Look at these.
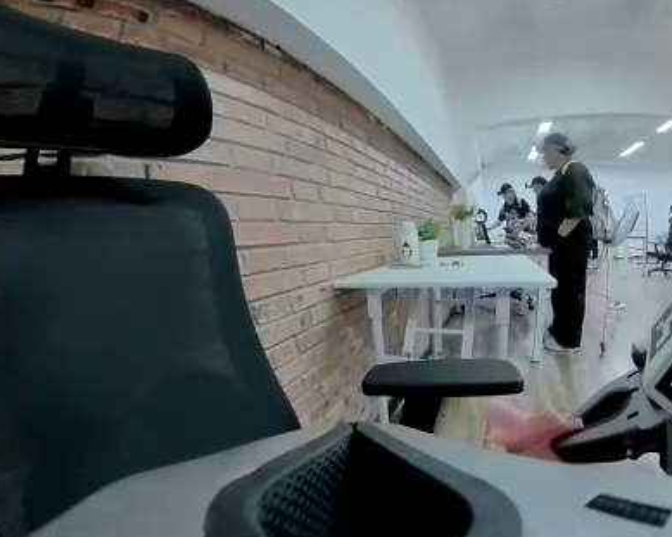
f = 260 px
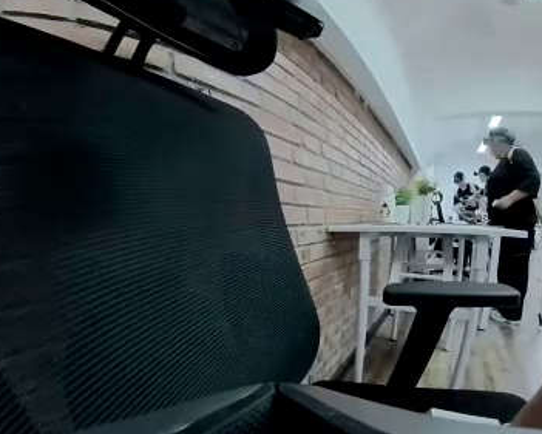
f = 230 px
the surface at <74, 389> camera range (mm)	113
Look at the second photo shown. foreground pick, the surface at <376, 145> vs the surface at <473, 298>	surface at <473, 298>
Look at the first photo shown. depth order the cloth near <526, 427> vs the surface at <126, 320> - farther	surface at <126, 320>
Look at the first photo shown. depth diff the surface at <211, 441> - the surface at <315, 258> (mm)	-527
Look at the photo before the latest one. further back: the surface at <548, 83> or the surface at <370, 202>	surface at <548, 83>
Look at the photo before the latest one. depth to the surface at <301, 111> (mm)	810
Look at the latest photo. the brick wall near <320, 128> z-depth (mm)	907
